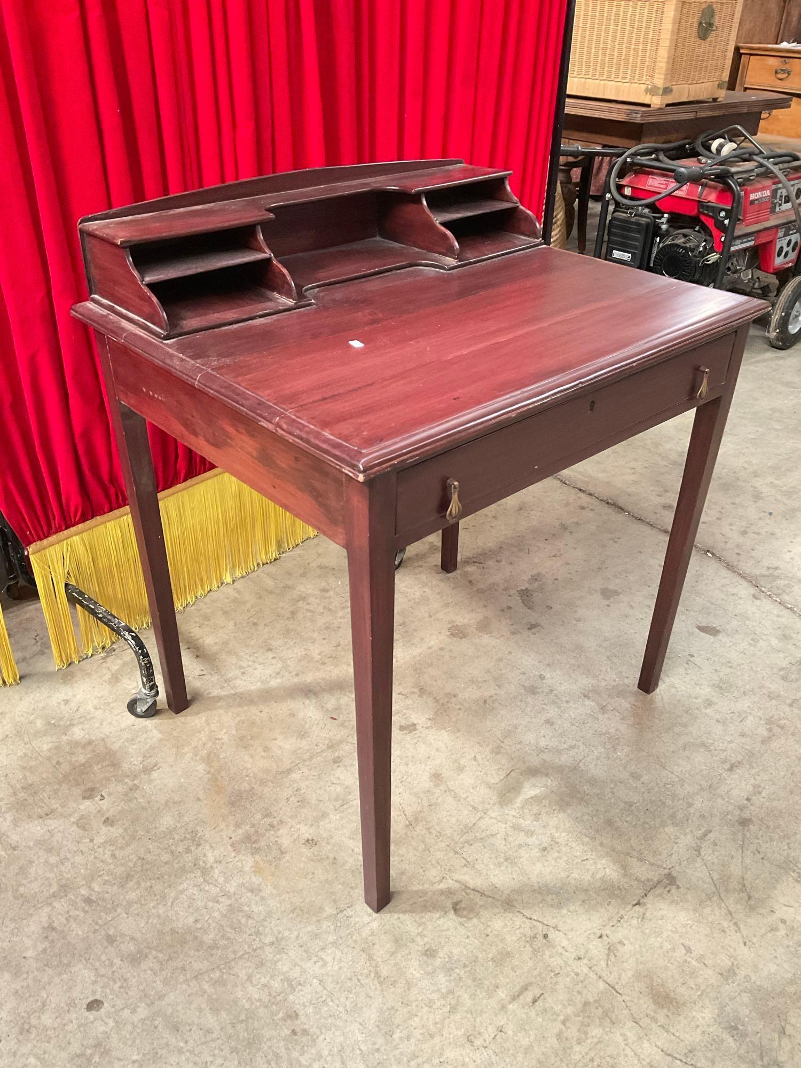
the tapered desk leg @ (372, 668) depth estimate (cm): 185.9
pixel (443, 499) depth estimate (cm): 180.4
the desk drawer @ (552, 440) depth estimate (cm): 193.9
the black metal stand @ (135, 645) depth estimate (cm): 252.1
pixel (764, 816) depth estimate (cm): 234.2
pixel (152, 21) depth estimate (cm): 222.6
